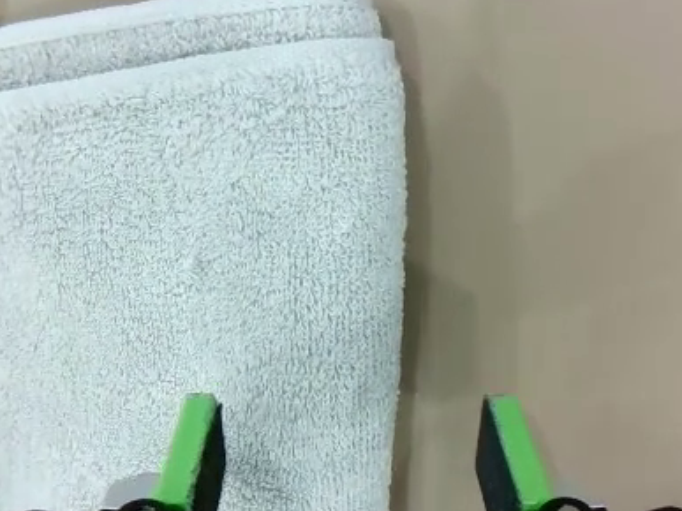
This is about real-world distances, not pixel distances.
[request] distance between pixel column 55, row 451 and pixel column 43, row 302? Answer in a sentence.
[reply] Pixel column 55, row 451 and pixel column 43, row 302 sit about 5.1 centimeters from each other.
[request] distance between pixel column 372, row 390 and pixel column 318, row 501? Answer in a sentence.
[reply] Pixel column 372, row 390 and pixel column 318, row 501 sit about 3.6 centimeters from each other.
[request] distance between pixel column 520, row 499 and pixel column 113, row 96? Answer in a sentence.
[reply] Pixel column 520, row 499 and pixel column 113, row 96 sit about 14.3 centimeters from each other.
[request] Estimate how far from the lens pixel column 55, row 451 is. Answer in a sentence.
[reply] The camera is separated from pixel column 55, row 451 by 19.0 centimeters.
